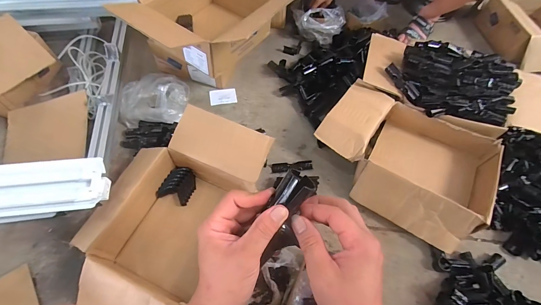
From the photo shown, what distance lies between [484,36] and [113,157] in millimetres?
1676

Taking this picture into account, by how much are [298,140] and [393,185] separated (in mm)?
331

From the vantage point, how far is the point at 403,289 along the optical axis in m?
0.73

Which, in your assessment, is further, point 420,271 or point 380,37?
point 380,37

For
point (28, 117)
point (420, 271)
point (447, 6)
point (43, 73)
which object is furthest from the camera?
point (447, 6)

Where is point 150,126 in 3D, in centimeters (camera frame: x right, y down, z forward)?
(-39.8, -8.4, 91.2)

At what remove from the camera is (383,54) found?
0.97m

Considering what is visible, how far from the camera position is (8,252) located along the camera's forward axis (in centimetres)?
72.7

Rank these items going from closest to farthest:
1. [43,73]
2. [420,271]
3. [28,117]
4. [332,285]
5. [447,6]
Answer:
[332,285], [420,271], [28,117], [43,73], [447,6]

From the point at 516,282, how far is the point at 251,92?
98.1 centimetres

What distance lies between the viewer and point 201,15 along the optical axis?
3.514 feet

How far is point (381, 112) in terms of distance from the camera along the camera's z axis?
2.806ft

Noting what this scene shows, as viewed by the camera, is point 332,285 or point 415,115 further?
point 415,115

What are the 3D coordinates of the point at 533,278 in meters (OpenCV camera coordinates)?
(0.709, 0.340, 0.755)

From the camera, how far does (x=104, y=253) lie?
2.248 ft

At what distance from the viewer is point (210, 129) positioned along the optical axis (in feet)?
2.47

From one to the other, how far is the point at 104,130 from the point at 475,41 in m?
1.64

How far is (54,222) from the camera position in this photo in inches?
29.96

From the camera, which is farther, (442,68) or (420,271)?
(442,68)

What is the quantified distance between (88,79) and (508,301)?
142.5 cm

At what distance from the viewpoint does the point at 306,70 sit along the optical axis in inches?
39.52

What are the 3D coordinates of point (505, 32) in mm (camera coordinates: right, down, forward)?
(1032, -528, 1239)

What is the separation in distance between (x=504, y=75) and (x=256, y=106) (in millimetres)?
805
